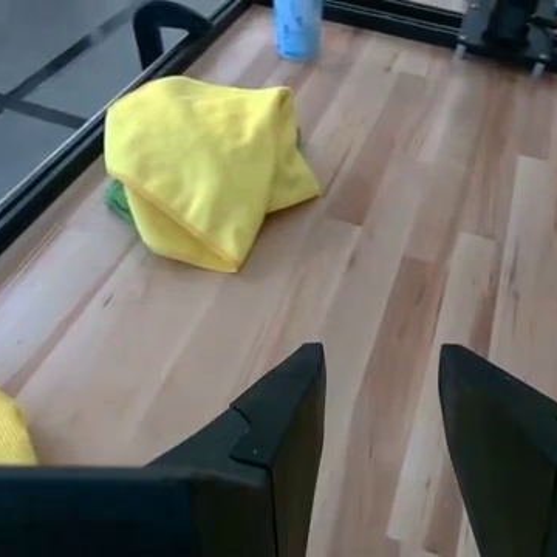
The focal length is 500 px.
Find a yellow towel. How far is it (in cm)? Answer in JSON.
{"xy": [206, 163], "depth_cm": 41.5}
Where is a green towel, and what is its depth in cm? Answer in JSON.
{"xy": [116, 201], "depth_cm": 42.9}
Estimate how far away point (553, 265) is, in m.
0.46
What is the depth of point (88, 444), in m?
0.33
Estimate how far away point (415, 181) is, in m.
0.52
